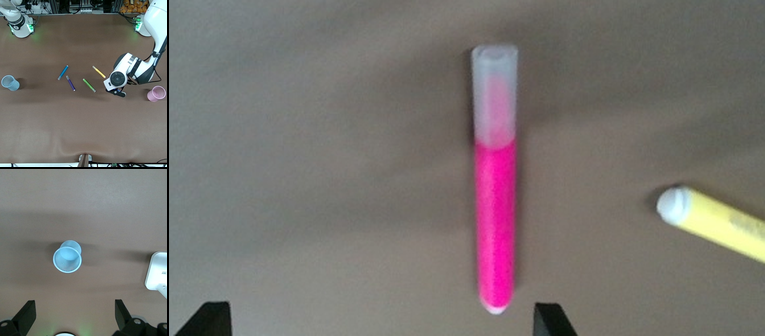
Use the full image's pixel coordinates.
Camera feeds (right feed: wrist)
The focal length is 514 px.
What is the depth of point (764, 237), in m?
0.208
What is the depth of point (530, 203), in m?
0.223
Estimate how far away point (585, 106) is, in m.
0.194
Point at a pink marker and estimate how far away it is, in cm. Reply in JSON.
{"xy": [495, 183], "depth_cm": 20.7}
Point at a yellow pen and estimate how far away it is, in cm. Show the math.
Position in the image: (743, 233)
Edge pixels: (741, 254), (757, 216)
Size in pixels = sqrt((757 - 741)^2 + (254 - 216)^2) = 41 px
Physical size ≈ 1.7 cm
Distance from the camera = focal length * physical size / size in pixels = 514 * 1.7 / 41 = 21.3 cm
